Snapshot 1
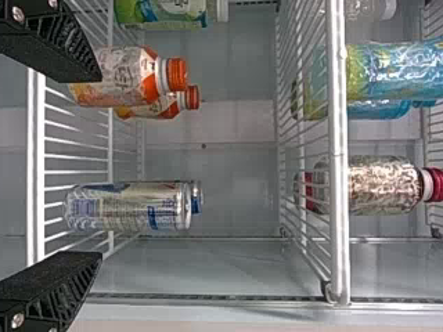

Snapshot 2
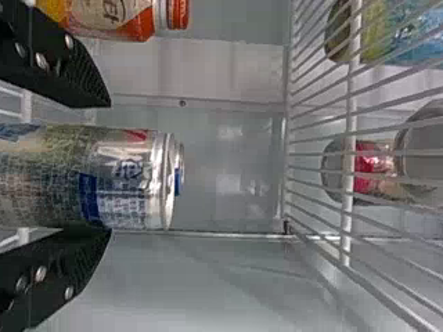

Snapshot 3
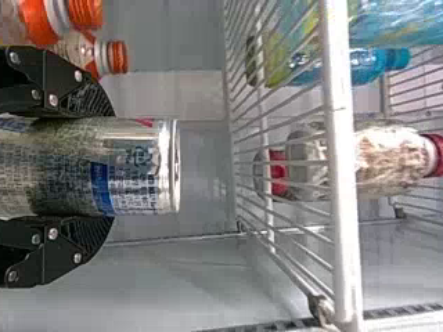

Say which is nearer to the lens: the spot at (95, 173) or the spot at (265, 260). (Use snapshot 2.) spot at (95, 173)
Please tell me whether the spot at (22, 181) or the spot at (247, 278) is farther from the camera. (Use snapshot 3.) spot at (247, 278)
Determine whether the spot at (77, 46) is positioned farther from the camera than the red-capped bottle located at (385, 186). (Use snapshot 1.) Nope
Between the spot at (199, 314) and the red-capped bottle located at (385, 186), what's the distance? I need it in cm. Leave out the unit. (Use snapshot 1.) 22.3
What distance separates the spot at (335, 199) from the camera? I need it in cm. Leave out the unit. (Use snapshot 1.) 26.2
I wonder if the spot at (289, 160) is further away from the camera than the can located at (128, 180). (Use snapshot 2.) Yep
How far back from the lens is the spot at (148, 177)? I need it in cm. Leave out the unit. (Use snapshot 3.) 13.9
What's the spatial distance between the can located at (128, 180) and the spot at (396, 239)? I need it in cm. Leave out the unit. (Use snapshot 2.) 43.0
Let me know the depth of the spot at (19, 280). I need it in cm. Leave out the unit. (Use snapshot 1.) 12.8
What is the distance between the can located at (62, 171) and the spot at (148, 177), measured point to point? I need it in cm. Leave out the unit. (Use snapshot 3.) 4.3
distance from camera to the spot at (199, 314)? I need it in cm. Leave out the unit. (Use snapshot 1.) 28.2
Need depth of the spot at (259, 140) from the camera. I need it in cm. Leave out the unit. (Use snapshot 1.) 60.1
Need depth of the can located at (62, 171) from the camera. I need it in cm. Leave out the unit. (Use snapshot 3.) 14.3
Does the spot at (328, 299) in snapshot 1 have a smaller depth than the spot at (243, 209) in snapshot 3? Yep
